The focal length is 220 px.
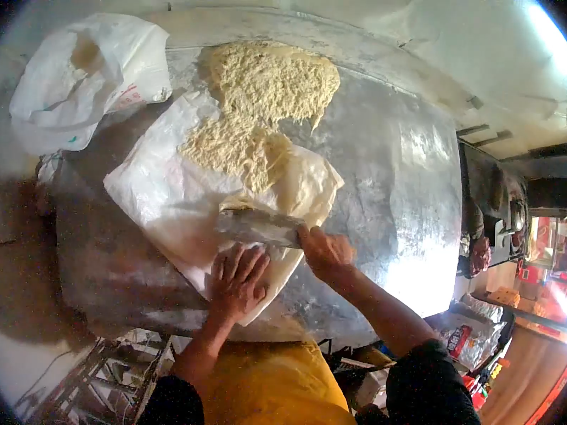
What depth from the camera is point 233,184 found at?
18.50 inches

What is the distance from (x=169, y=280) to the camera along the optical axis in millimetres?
439

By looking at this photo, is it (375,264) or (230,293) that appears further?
(375,264)

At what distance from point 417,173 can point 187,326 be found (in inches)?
30.59

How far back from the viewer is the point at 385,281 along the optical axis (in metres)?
0.549

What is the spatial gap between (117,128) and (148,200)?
10.26 inches

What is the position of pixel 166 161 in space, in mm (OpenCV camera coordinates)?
(-256, -112, 421)

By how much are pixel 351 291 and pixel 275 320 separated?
218 millimetres

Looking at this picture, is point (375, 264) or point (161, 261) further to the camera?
point (375, 264)

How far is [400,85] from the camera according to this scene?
555mm

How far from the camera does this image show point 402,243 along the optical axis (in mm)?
559

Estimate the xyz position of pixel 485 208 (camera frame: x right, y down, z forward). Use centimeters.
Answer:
(111.0, -2.6, 80.1)

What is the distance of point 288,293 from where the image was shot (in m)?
0.491

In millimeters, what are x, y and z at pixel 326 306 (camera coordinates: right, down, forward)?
(283, 612, 1316)

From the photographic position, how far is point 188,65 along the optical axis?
17.80 inches

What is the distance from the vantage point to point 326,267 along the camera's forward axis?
0.379m

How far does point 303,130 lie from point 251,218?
0.832 feet

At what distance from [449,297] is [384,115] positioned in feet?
2.297

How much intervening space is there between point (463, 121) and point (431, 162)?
36.6 centimetres

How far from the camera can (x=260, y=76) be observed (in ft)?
1.479
